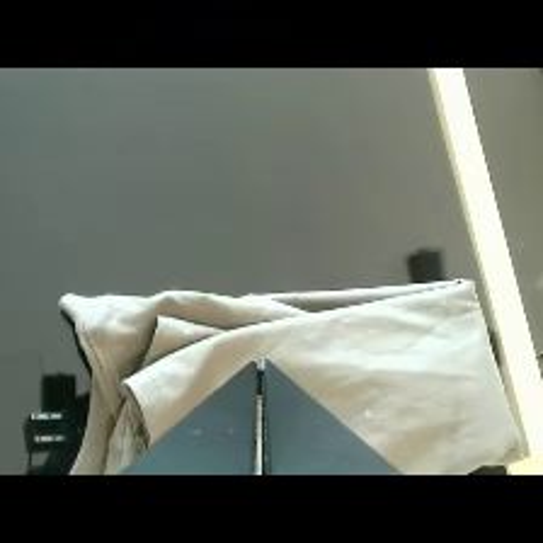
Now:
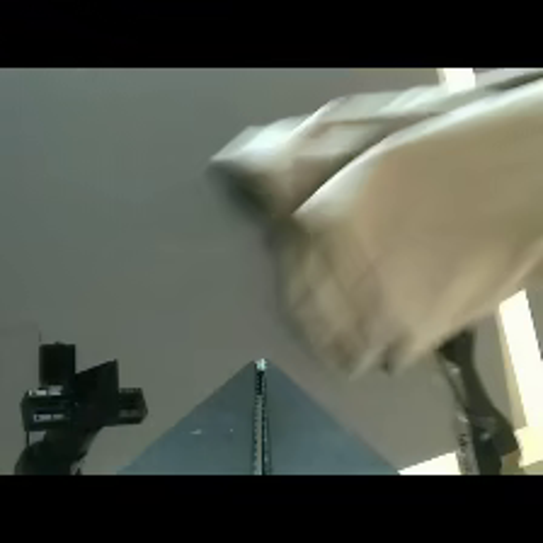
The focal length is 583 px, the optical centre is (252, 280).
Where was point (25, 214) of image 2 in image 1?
[34, 247]
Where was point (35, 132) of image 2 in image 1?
[45, 170]
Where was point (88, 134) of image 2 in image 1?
[95, 172]
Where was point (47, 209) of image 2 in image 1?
[55, 242]
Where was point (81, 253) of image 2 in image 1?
[86, 284]
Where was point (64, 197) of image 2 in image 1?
[71, 231]
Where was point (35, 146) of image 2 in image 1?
[45, 183]
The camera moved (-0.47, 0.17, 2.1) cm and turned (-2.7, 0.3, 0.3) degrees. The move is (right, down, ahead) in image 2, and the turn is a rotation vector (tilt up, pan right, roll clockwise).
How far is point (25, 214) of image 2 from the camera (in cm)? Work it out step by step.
Same point in image 1: (34, 247)
Lens distortion: small
With the camera's turn undone = (34, 247) rotated by (2.7, -0.3, -0.3) degrees = (29, 220)
Parallax in y = 220 - 214 = 6 px, too small to triangulate
Estimated depth ≈ 38.7 cm
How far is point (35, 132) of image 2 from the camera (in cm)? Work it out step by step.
Same point in image 1: (45, 170)
Lens distortion: small
With the camera's turn undone = (45, 170) rotated by (2.7, -0.3, -0.3) degrees = (39, 142)
Parallax in y = 142 - 132 = 10 px
Pixels from centre = 142 - 280 = -138 px
Depth = (focal length * move down - pixels from centre * move ahead) / parallax = (583 * 0.17 - (-138) * 2.1) / 10 = (99.11 - (-289.8)) / 10 = 388.91 / 10 = 38.9 cm
